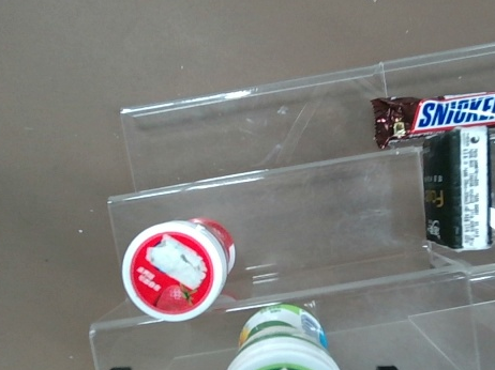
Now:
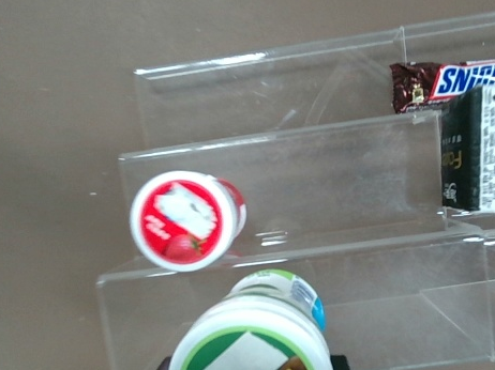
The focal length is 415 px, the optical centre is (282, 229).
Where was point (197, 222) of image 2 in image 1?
[188, 273]
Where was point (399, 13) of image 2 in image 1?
[378, 48]
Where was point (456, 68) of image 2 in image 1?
[435, 103]
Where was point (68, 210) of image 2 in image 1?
[55, 248]
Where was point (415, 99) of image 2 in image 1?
[396, 133]
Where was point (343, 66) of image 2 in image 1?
[326, 101]
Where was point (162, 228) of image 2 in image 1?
[153, 279]
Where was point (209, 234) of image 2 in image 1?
[200, 284]
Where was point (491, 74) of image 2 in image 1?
[468, 107]
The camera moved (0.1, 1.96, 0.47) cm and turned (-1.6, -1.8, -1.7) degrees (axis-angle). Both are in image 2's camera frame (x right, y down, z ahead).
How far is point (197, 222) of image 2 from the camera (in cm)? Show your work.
Same point in image 1: (188, 273)
Lens distortion: small
Corrected for the turn = (188, 273) rotated by (1.6, 1.8, 1.7) degrees = (201, 258)
Shift in y = 258 - 222 = 36 px
Pixels from centre = 258 - 229 = 29 px
Depth = (focal length × move down - pixels from centre × move ahead) / shift = (415 × 1.96 - 29 × 0.47) / 36 = (813.4 - 13.63) / 36 = 799.77 / 36 = 22.2 cm
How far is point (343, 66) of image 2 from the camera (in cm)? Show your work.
Same point in image 1: (326, 101)
Lens distortion: small
Corrected for the turn = (326, 101) rotated by (1.6, 1.8, 1.7) degrees = (344, 89)
Shift in y = 89 - 66 = 23 px
Pixels from centre = 89 - 229 = -140 px
Depth = (focal length × move down - pixels from centre × move ahead) / shift = (415 × 1.96 - (-140) × 0.47) / 23 = (813.4 - (-65.8)) / 23 = 879.2 / 23 = 38.2 cm
